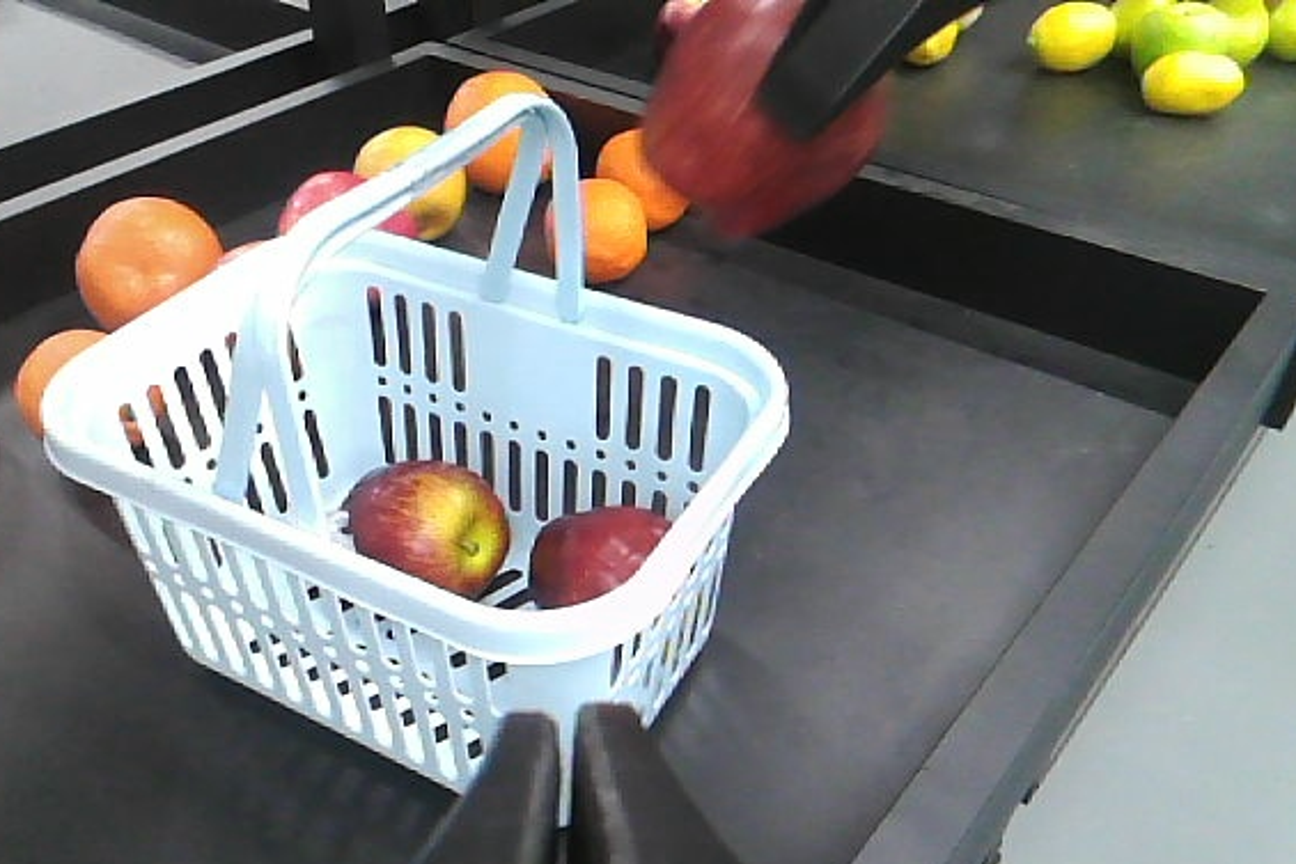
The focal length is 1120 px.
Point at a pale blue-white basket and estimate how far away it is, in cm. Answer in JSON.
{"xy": [205, 553], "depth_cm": 44.5}
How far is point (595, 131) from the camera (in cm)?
91.6
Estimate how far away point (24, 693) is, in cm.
53.7
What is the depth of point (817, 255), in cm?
83.3
